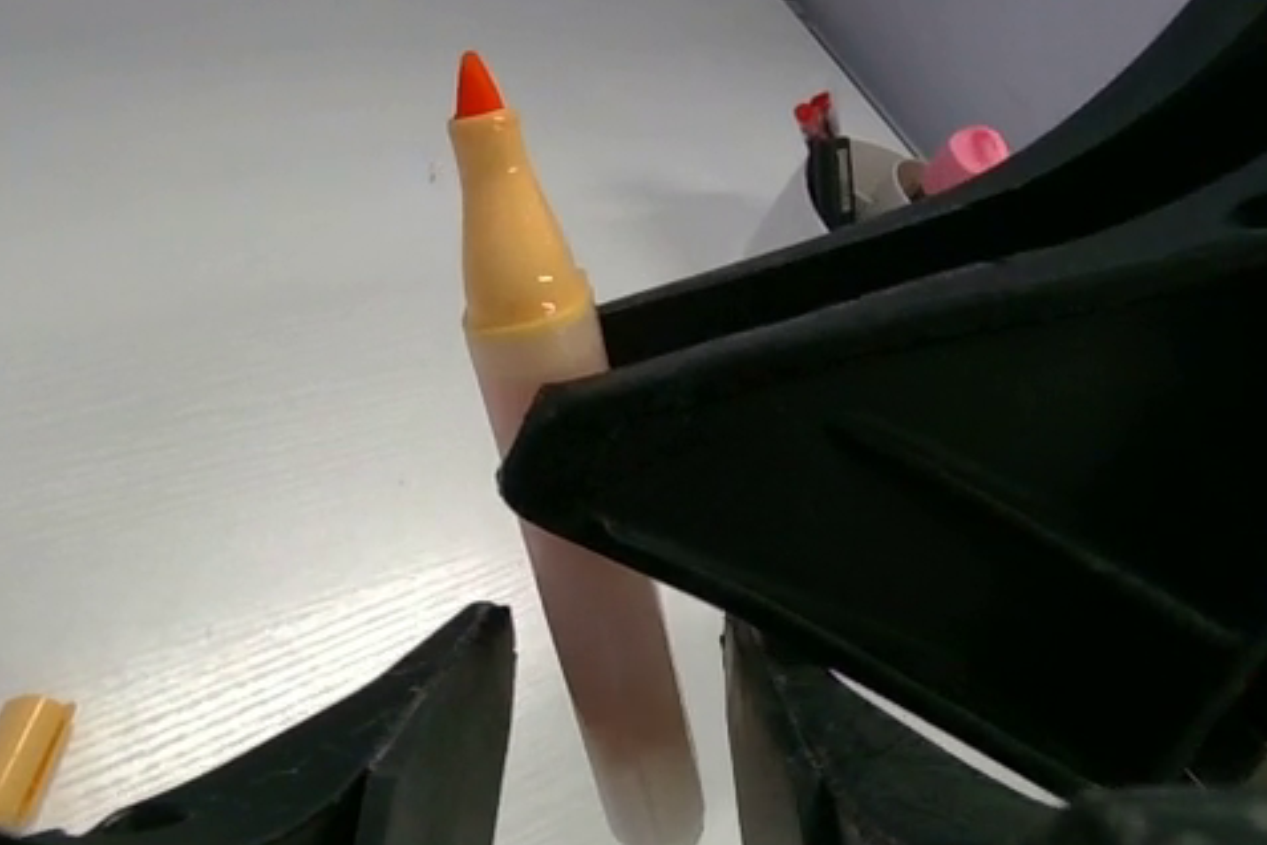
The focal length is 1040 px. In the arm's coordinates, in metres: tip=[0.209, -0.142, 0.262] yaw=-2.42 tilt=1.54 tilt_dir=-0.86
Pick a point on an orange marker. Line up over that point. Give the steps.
Orange marker: at (532, 330)
Going straight down, the gripper lands at: (614, 619)
Gap right in the picture: about -0.028 m
Gap up in the picture: about 0.006 m
Picture right, in the arm's axes = (cos(yaw), sin(yaw)) = (cos(-2.42), sin(-2.42)) = (-0.751, -0.661)
Picture up, in the arm's axes = (-sin(yaw), cos(yaw)) = (0.661, -0.751)
Move = gap right * picture right + gap up * picture up = -0.028 * (-0.751, -0.661) + 0.006 * (0.661, -0.751) = (0.025, 0.014) m
Goal = tip + move = (0.209, -0.142) + (0.025, 0.014) = (0.234, -0.128) m
Length of the move = sqrt(0.025^2 + 0.014^2) = 0.029 m
Lined up before the move (within 0.02 m)? 0.029 >= 0.02, so no
